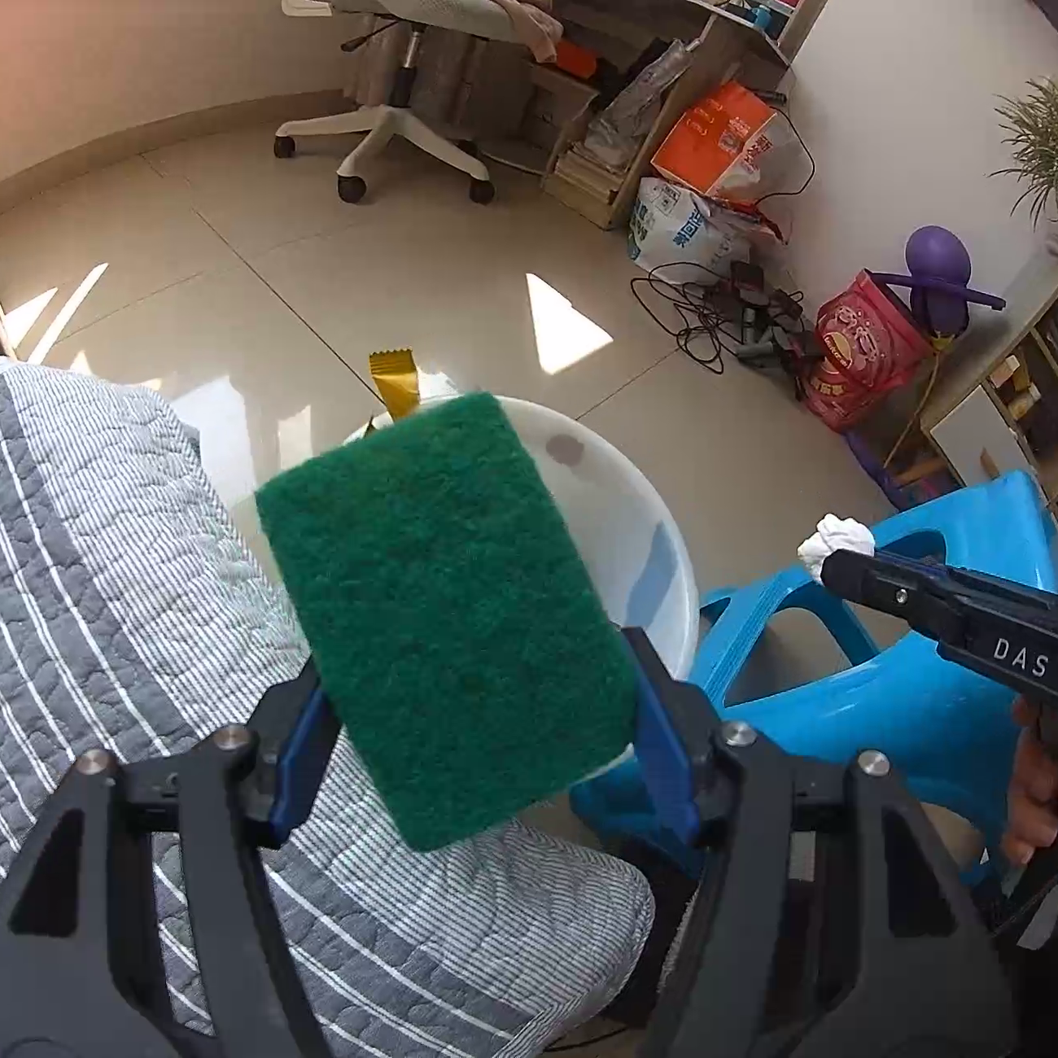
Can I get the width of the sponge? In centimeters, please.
5.8 centimetres
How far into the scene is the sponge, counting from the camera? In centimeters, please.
9.6 centimetres
